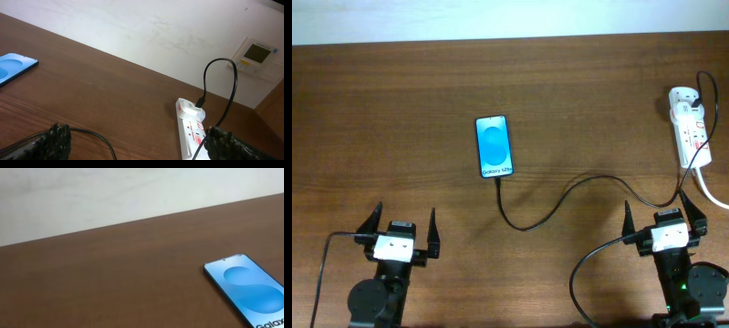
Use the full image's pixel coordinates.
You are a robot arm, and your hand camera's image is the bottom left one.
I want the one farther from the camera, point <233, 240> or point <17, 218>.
Point <17, 218> lies farther out.
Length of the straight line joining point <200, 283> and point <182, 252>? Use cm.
Roughly 9.7 cm.
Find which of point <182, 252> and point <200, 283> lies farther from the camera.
Point <182, 252> sits farther back.
